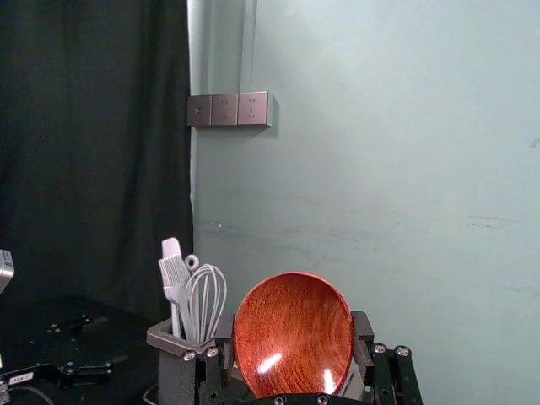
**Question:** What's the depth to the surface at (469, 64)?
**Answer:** 714 mm

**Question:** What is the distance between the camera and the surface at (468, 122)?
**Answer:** 725 mm

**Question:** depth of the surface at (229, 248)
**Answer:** 1016 mm

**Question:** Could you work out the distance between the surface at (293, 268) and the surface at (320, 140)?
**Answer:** 360 mm

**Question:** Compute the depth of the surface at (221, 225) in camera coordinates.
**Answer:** 1022 mm

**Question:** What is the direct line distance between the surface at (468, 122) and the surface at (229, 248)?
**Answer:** 705 mm

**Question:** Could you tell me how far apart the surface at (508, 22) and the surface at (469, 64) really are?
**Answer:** 99 mm

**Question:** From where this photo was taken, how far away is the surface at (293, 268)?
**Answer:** 933 mm

